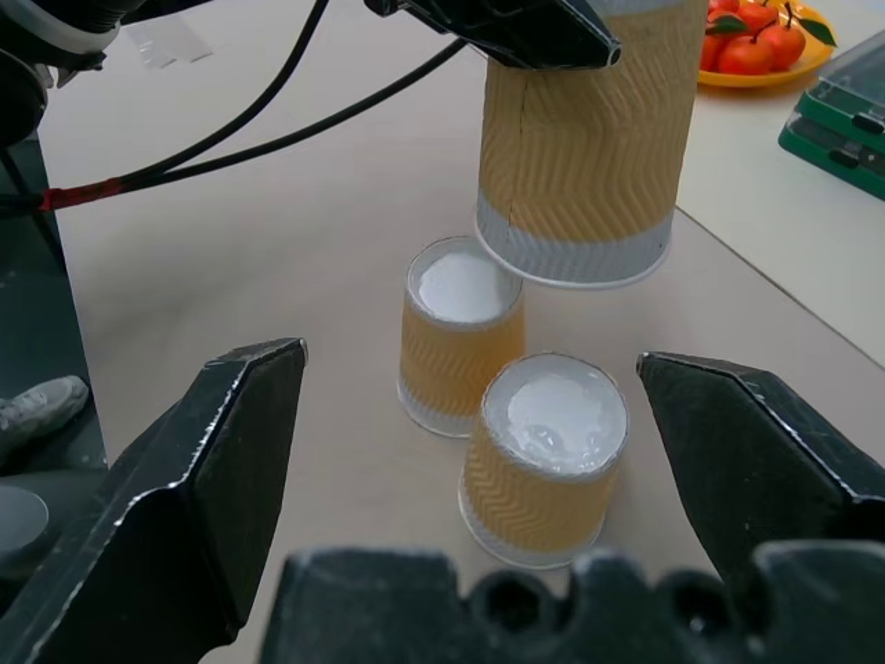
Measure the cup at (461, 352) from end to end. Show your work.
Physical size ≈ 9.9 cm
Edges: (456, 436), (469, 238)
Size in the image = √((469 − 456)² + (436 − 238)²) = 198 px
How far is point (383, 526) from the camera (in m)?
0.254
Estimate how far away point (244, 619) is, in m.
0.068
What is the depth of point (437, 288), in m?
0.239
